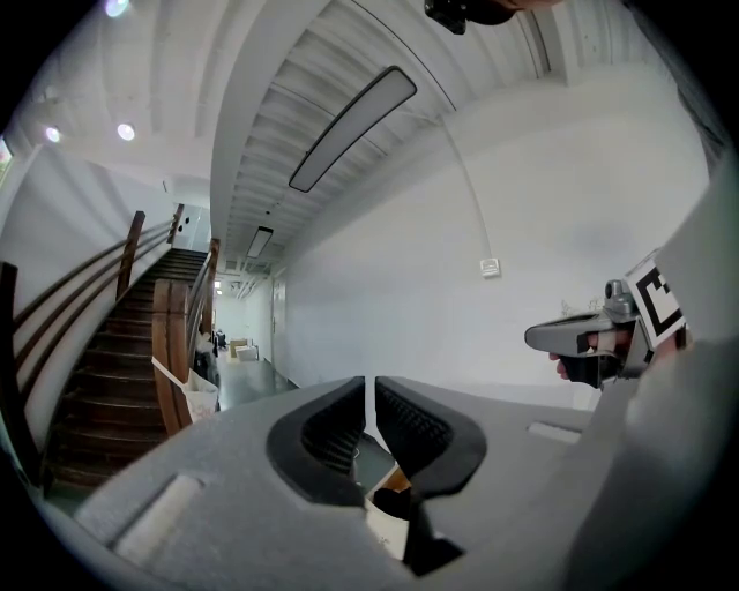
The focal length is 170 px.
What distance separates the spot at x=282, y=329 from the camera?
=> 9.8 ft
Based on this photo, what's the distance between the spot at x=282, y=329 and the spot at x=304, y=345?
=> 3.4 ft
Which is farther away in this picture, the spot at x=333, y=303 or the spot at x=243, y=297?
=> The spot at x=243, y=297
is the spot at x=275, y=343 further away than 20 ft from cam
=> No
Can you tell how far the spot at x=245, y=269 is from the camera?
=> 11.6 ft
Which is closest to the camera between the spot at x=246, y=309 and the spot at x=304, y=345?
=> The spot at x=304, y=345
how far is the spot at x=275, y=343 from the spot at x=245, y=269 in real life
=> 6.1 ft
